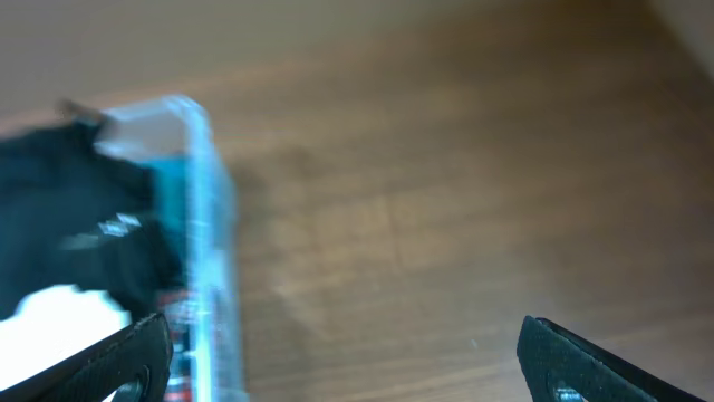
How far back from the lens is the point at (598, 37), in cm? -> Depth: 55.9 cm.
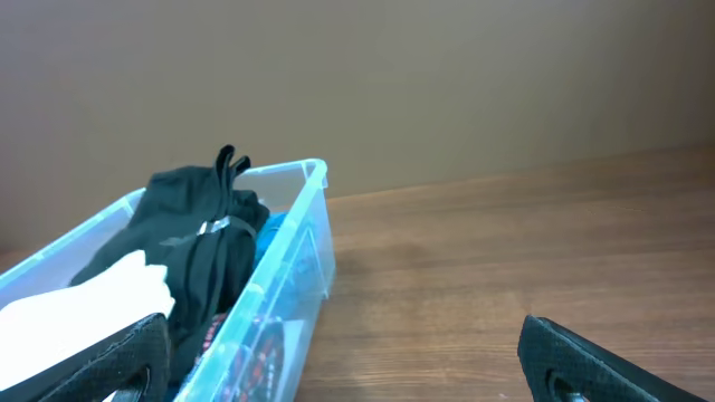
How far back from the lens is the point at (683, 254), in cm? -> Depth: 35.4 cm.
